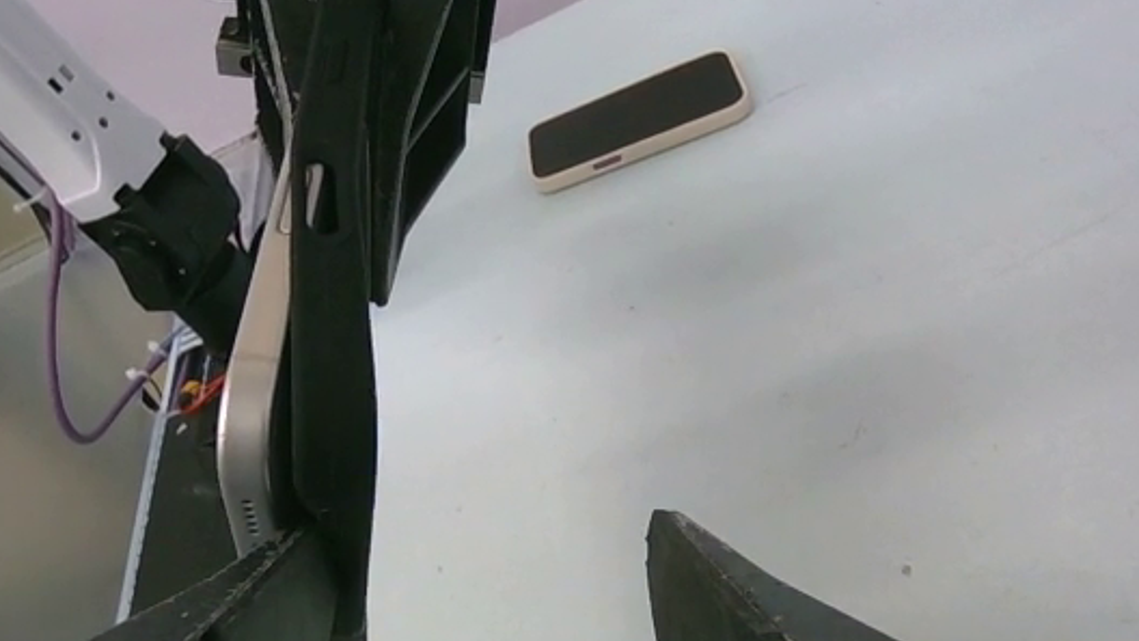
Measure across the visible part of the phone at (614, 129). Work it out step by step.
Real span ≈ 14.8 cm
Endpoints: (532, 161), (743, 80)
Span in pixels = √((743 - 532)² + (161 - 80)²) = 226 px
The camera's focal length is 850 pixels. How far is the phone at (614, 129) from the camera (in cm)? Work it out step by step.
Depth = focal length · real span / span in pixels = 850 · 14.8 / 226 = 55.7 cm
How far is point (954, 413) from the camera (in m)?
0.367
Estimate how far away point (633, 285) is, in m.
0.493
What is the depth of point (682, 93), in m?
0.565
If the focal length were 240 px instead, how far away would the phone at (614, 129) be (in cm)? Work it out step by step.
Depth = focal length · real span / span in pixels = 240 · 14.8 / 226 = 15.7 cm
